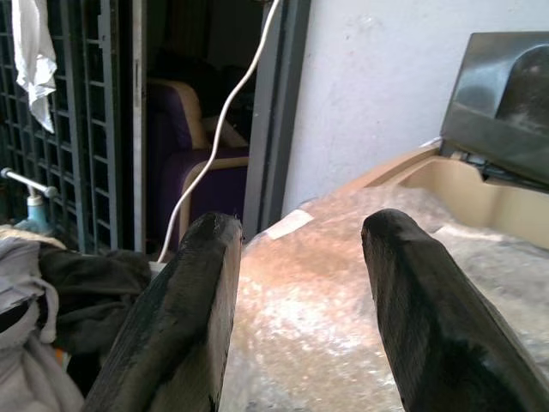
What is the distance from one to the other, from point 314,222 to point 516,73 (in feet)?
1.114

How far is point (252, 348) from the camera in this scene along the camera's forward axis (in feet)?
0.693

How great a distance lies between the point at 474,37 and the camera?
433 mm

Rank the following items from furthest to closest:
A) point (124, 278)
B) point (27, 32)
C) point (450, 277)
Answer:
point (27, 32) → point (124, 278) → point (450, 277)

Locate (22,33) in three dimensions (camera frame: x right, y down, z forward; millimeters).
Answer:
(-805, -534, 1115)

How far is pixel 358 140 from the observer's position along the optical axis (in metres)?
0.727

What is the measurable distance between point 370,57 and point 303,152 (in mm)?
247

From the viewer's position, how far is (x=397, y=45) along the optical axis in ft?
2.100

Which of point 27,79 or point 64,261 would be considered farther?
point 27,79

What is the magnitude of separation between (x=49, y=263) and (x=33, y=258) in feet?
0.080

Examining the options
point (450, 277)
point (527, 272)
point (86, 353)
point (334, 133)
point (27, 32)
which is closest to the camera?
point (450, 277)

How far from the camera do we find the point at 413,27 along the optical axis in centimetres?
61.5

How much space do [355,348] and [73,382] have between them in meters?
0.331

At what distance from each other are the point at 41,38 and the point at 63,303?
1.114 meters

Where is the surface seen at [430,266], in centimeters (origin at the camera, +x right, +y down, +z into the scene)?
(3.0, 1.3, 6.8)

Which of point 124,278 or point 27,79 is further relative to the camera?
point 27,79

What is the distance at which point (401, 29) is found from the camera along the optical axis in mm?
629

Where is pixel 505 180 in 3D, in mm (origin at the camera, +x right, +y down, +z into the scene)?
(290, -25, 436)

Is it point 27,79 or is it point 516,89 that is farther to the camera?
point 27,79

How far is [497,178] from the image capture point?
0.441m

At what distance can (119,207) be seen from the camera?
1.341 m

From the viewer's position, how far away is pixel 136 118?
4.377ft

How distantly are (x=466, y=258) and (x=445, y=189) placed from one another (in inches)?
11.05
